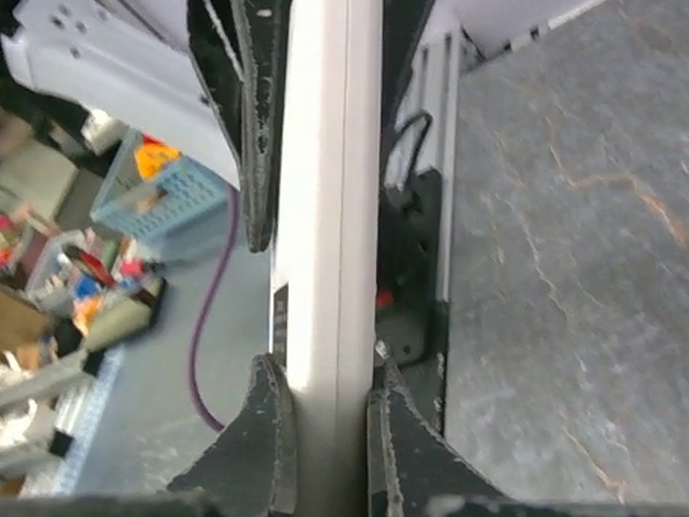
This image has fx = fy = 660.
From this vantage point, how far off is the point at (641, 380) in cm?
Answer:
Approximately 36.3 cm.
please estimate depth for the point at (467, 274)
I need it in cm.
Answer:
Approximately 50.1 cm.
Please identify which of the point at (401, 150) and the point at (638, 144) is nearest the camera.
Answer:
The point at (638, 144).
